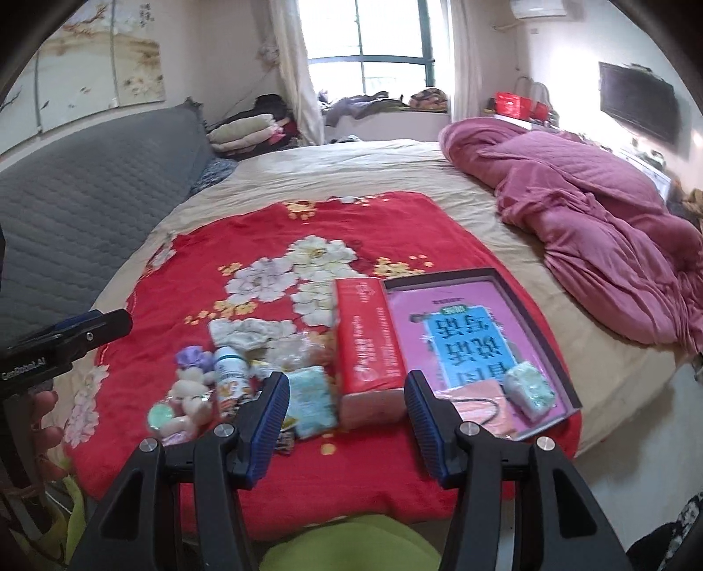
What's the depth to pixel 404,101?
around 91.0 in

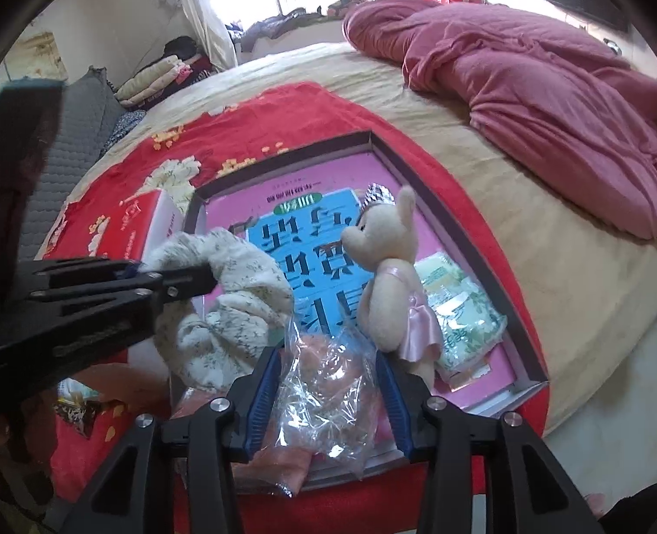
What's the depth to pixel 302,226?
around 9.7 in

